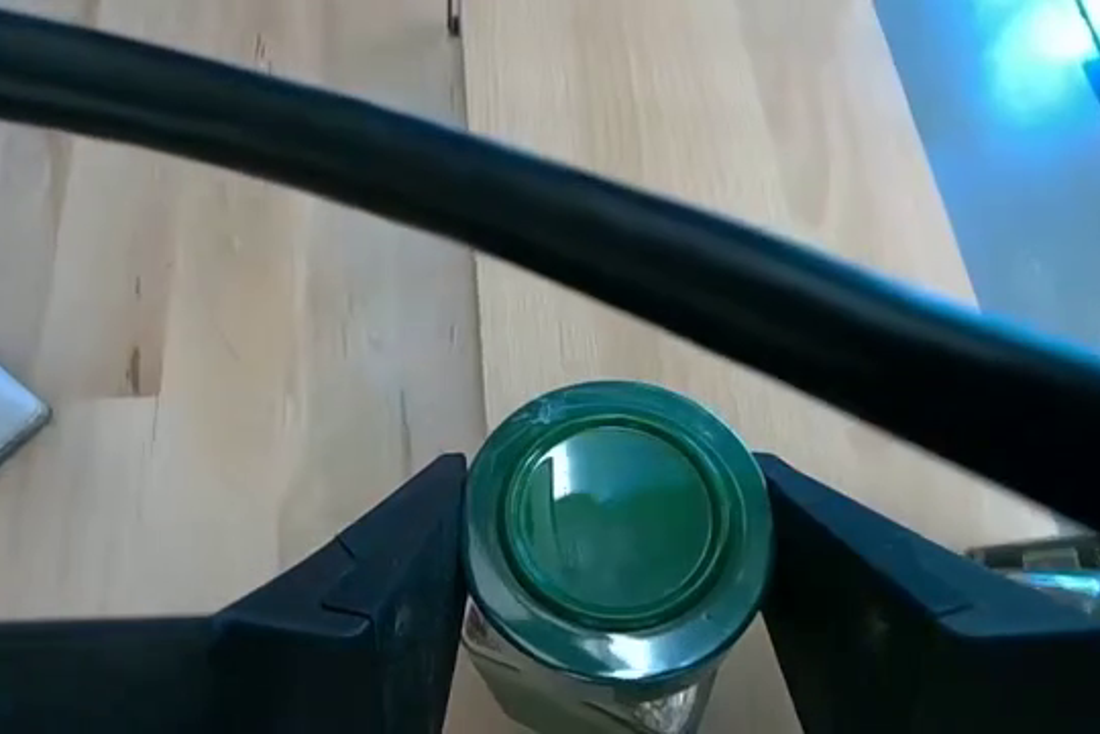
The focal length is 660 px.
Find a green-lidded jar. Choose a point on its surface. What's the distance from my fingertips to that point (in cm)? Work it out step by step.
Where the fingertips would meet: pixel (607, 482), depth ≈ 10.9 cm
Green-lidded jar: pixel (618, 498), depth ≈ 8.7 cm
Ahead = object depth - fingertip depth = 8.7 - 10.9 = -2.2 cm
Right of the fingertips ≈ -0.1 cm
Down from the fingertips ≈ -0.1 cm
Distance = √(ahead² + right² + down²) = √((-2.2)² + (-0.1)² + (-0.1)²) = 2.2 cm
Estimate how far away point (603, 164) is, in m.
0.256
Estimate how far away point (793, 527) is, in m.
0.083
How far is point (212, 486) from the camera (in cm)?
23.5
